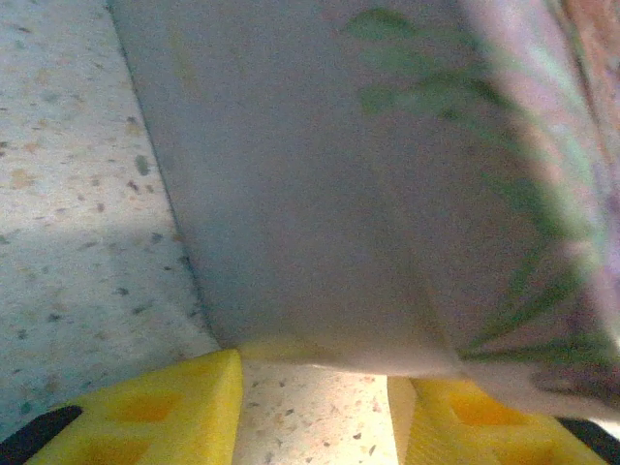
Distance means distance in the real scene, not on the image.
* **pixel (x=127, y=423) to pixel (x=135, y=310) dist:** 3.5 cm
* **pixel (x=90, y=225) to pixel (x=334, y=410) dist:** 8.7 cm
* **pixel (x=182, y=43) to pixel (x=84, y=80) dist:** 3.4 cm
